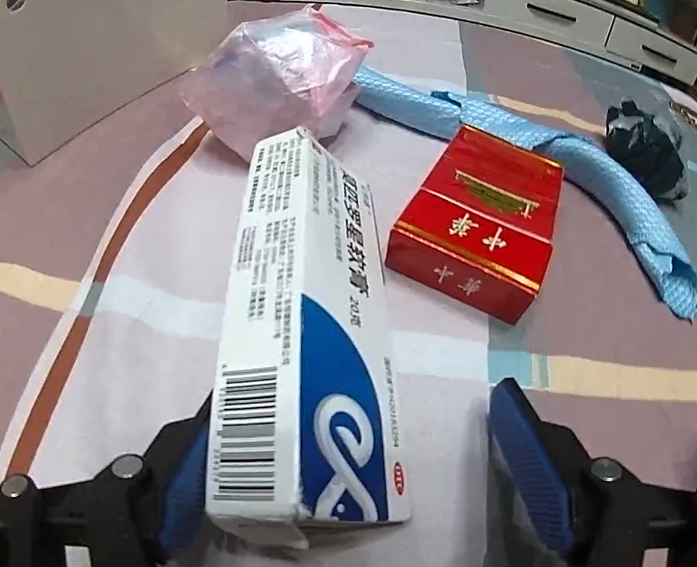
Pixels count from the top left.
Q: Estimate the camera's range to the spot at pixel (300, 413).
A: 8.6 cm
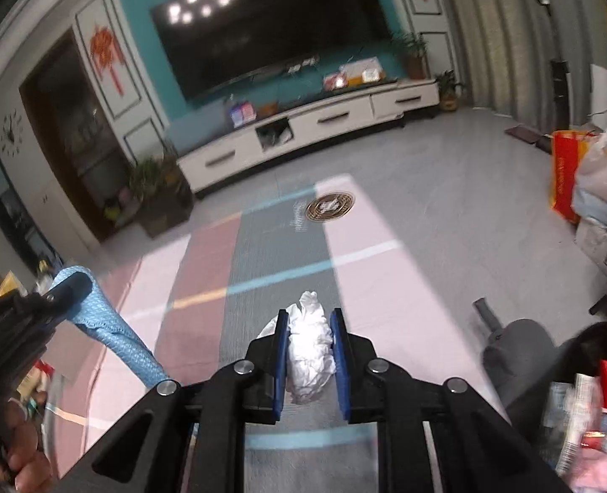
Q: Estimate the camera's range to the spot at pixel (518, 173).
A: 97.5 cm
